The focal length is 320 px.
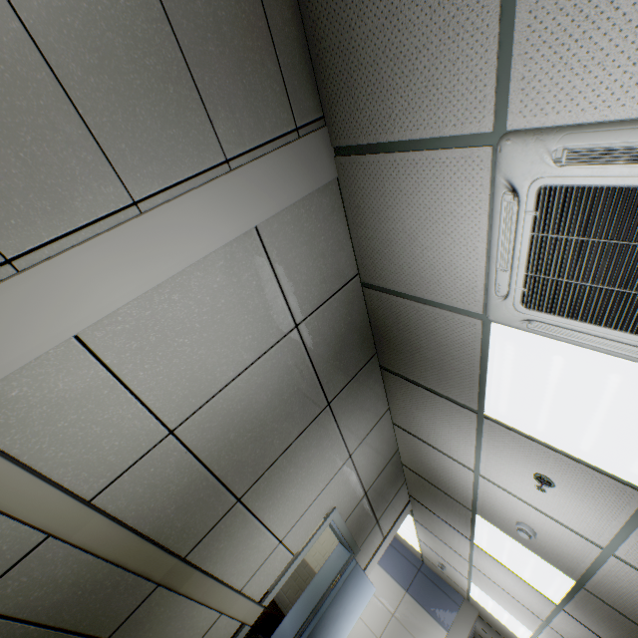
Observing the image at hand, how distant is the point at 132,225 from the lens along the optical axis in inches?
53.3

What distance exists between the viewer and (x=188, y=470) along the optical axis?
6.44ft

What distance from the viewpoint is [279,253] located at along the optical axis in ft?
6.44

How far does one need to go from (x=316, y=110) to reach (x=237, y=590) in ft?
11.6

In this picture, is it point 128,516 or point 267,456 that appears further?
point 267,456

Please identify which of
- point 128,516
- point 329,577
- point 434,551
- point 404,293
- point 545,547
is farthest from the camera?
point 434,551

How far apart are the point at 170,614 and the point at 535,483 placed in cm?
290

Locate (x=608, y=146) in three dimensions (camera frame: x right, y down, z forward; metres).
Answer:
(0.99, -0.59, 1.09)

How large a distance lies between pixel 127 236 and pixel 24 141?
1.36ft

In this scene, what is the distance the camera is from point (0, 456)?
1.25 meters

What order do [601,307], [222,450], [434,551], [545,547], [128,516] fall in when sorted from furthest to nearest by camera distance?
[434,551]
[545,547]
[222,450]
[128,516]
[601,307]

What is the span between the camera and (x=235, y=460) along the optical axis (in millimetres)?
2213

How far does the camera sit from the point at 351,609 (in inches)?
168

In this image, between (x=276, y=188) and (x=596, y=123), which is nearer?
(x=596, y=123)

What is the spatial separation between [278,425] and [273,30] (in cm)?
237

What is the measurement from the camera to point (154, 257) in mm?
1448

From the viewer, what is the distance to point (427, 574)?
6980 mm

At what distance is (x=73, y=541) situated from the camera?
155 centimetres

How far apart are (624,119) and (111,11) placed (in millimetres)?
1819

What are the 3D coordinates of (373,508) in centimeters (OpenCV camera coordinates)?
(72, 251, 421)

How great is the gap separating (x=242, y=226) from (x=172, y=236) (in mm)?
371

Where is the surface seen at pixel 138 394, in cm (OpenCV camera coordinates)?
(-91, 38, 161)

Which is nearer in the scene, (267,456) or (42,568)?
(42,568)
